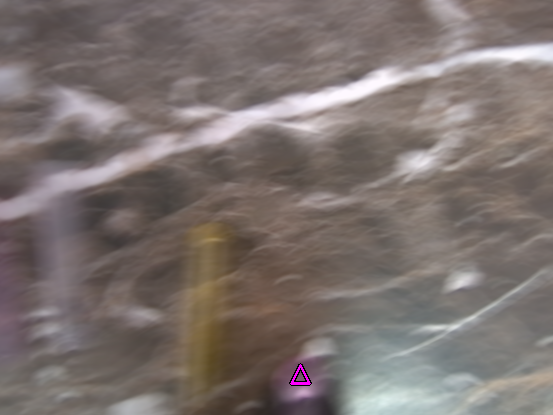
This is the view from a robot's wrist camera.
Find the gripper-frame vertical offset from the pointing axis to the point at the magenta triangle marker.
1.2 cm up
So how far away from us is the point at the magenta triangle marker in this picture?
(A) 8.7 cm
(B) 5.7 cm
A
